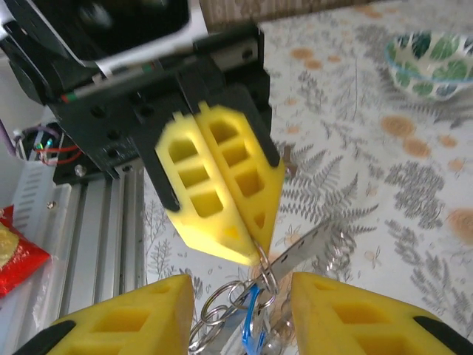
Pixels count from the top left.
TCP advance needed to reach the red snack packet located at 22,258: 14.0 cm
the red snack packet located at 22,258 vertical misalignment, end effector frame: 10.9 cm down
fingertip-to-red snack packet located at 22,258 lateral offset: 20.1 cm left
